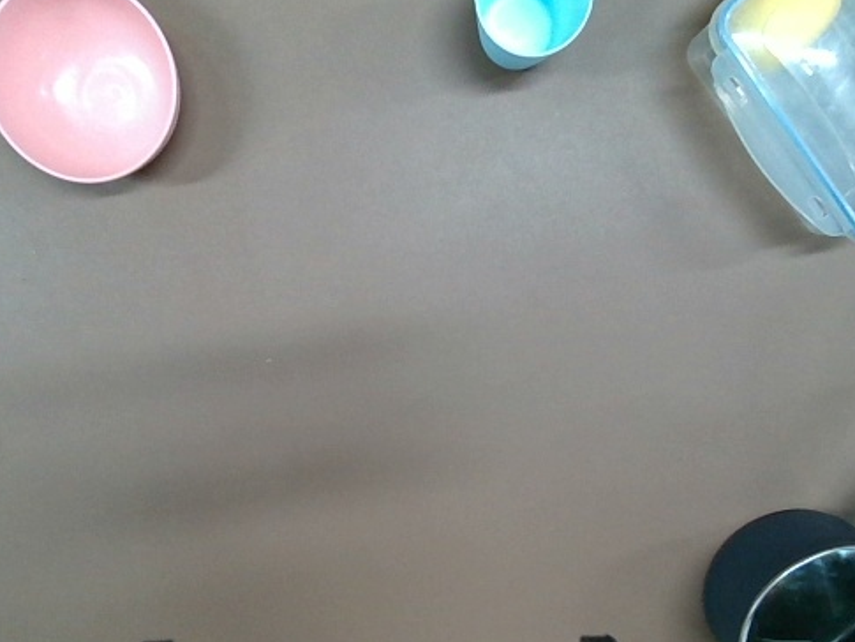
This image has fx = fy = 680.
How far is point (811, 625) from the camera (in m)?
0.592
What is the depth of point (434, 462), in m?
0.587
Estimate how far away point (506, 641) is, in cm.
62.8
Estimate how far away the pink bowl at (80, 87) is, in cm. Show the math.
Actual size ≈ 13.4 cm
Edge pixels: (12, 144), (146, 10)
Apparent size = √((146 - 12)² + (144 - 10)²) = 190 px
Depth = focal length × actual size / apparent size = 680 × 13.4 / 190 = 48.0 cm
